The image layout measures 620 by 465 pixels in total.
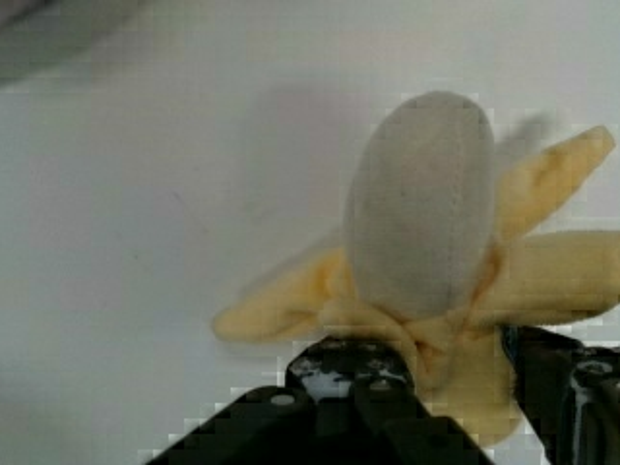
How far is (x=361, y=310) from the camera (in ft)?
0.52

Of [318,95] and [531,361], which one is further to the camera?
[318,95]

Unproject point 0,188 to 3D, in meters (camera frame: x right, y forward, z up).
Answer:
(-0.100, 0.197, 0.014)

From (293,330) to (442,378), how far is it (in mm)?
51

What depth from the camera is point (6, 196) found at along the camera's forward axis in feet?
0.65

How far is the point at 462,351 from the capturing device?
0.511 ft

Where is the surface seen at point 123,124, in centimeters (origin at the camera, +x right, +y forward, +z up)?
(-6.1, 19.8, 3.5)

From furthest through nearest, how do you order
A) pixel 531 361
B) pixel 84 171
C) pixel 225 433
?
pixel 84 171
pixel 531 361
pixel 225 433

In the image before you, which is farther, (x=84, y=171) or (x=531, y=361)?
(x=84, y=171)

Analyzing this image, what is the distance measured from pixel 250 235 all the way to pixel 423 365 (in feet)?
0.23

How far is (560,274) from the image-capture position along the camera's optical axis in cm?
14.7

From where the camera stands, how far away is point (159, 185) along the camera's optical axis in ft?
0.64

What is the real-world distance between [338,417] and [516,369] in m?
0.07

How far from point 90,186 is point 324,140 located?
7.8cm

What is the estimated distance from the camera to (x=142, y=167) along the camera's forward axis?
0.20 m

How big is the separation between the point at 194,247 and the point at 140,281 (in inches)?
0.81

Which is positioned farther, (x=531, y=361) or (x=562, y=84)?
(x=562, y=84)

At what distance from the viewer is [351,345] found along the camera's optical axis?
0.456ft

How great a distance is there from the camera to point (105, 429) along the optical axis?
0.19m

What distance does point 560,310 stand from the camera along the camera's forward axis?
149mm

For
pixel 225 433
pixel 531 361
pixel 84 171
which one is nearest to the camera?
pixel 225 433

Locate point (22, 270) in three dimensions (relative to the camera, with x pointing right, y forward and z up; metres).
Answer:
(-0.093, 0.196, -0.012)

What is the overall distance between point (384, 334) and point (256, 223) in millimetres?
67
